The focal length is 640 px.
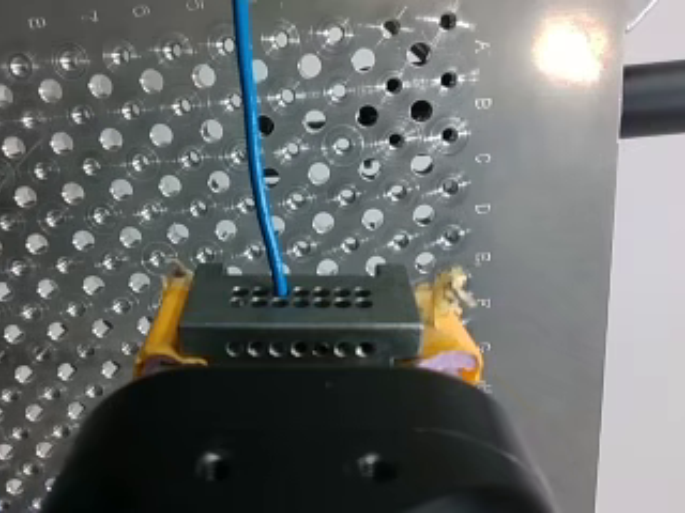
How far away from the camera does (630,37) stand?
0.278 meters

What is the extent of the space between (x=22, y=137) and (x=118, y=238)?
5.4 cm

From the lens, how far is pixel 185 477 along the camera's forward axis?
0.227 feet

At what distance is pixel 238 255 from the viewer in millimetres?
266

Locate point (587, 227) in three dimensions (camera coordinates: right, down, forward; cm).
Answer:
(9.7, -1.1, 26.3)

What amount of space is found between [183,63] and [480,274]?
145mm

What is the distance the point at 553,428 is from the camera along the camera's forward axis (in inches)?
11.51

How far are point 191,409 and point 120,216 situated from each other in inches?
7.81

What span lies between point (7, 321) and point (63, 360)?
1.16 inches

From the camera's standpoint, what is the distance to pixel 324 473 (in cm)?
7.1

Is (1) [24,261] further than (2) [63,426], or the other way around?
(2) [63,426]

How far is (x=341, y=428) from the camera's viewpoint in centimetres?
7.7

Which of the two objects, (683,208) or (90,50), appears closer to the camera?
(90,50)

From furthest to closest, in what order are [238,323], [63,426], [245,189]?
1. [63,426]
2. [245,189]
3. [238,323]

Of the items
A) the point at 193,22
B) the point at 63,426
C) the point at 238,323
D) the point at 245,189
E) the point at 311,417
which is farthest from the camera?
the point at 63,426

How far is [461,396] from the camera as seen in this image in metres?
0.085

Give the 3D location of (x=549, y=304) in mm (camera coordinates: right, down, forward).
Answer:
(85, 20, 273)

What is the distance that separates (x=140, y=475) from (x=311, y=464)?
19mm

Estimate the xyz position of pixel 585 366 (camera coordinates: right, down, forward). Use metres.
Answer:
(0.103, 0.047, 0.283)

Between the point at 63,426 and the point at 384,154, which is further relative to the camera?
the point at 63,426

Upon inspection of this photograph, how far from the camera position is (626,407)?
30.3cm

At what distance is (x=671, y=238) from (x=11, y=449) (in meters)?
0.322

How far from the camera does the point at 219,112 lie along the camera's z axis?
0.810 feet
